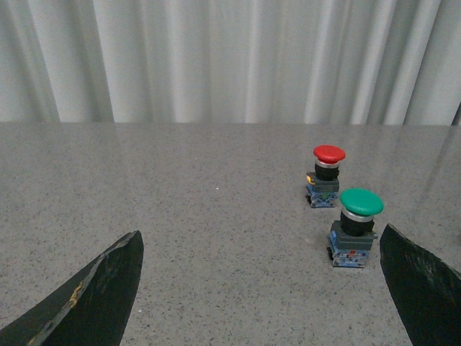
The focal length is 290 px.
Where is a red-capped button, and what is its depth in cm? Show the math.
Pixel: (328, 154)
Edge pixels: (314, 154), (345, 154)
Apparent size = 345 − 314 = 31 px
Real size ≈ 3.7 cm
Depth = focal length × real size / apparent size = 290 × 3.7 / 31 = 34.6 cm
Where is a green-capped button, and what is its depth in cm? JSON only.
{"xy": [359, 201], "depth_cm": 26.2}
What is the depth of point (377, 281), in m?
0.273
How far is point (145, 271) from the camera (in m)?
0.280
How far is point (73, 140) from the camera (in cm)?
56.3
